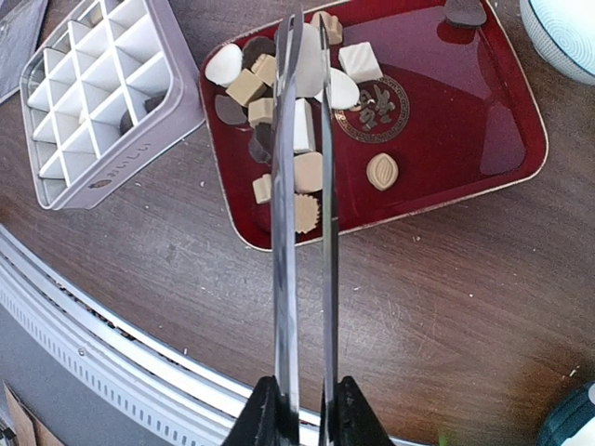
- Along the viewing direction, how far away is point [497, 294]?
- 20.6 centimeters
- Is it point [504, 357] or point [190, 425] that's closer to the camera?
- point [504, 357]
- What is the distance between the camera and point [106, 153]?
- 20.1 centimeters
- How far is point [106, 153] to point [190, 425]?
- 26.9 centimeters
